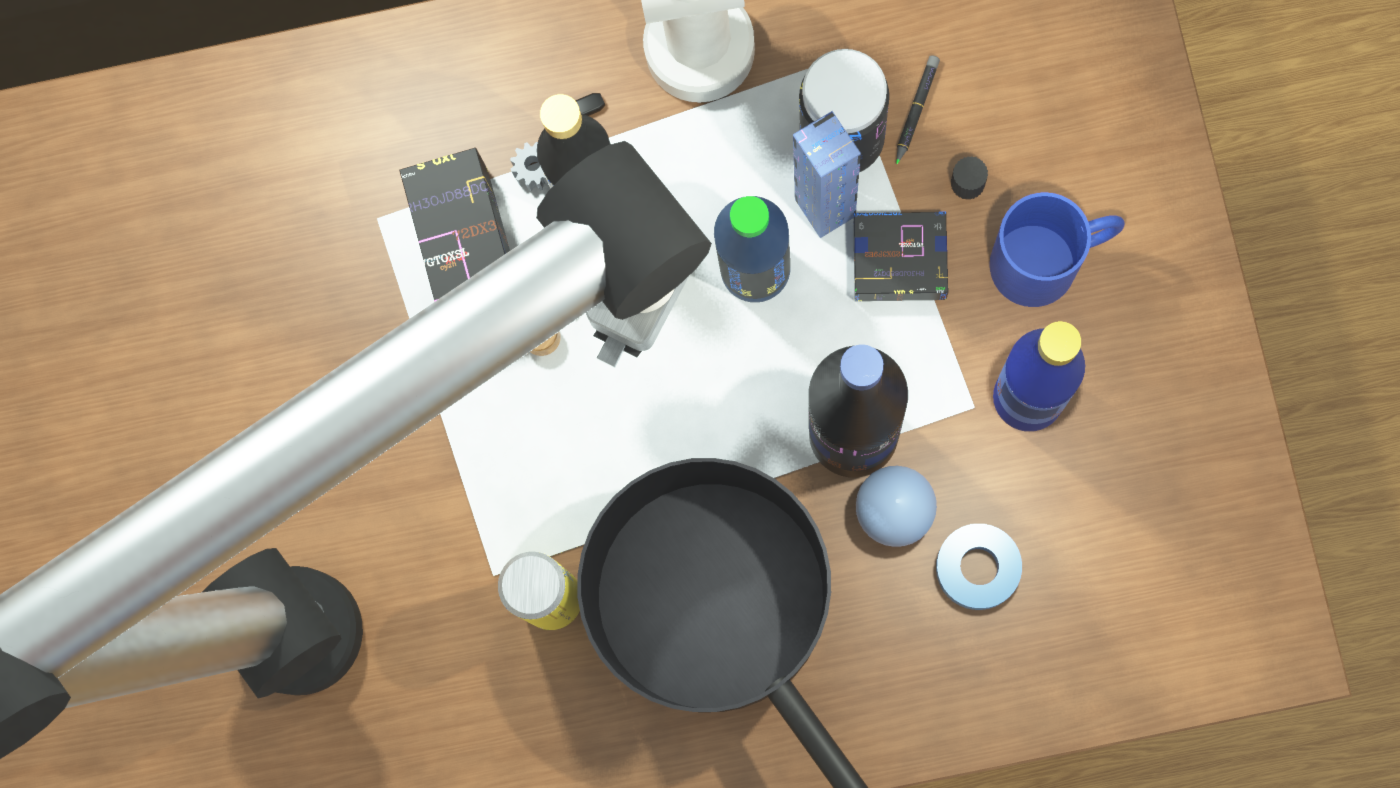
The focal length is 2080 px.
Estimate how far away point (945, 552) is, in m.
1.73
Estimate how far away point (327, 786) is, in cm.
173.7
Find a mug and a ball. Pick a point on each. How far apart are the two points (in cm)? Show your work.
Mug: at (1044, 247), depth ≈ 178.2 cm
Ball: at (896, 506), depth ≈ 168.7 cm
Offset in the image plane ≈ 25.6 cm
Depth offset = 178.2 − 168.7 = 9.5 cm
Distance = √(offset in the image plane² + depth offset²) = √(25.6² + 9.5²) = 27.3 cm
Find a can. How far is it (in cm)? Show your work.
Position in the image: (539, 590)
Edges: (525, 620), (555, 562)
Apparent size = √((555 − 525)² + (620 − 562)²) = 65 px
Physical size ≈ 5.1 cm
Distance = focal length × physical size / apparent size = 2080 × 5.1 / 65 = 163.2 cm
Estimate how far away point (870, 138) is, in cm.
171.5
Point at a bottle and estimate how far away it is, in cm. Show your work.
Position in the image: (856, 410)
Edges: (808, 411), (905, 411)
Apparent size = 905 − 808 = 97 px
Physical size ≈ 7.3 cm
Distance = focal length × physical size / apparent size = 2080 × 7.3 / 97 = 156.5 cm
